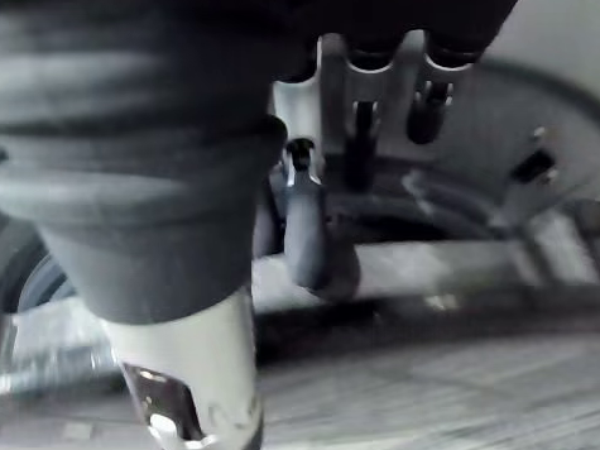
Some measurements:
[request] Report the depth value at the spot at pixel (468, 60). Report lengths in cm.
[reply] 11
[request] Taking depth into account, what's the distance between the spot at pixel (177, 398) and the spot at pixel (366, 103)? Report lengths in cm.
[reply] 12
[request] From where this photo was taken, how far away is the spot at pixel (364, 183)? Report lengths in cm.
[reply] 18
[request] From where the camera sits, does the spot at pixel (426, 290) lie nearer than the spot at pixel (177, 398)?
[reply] No
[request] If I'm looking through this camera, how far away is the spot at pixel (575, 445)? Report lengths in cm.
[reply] 46
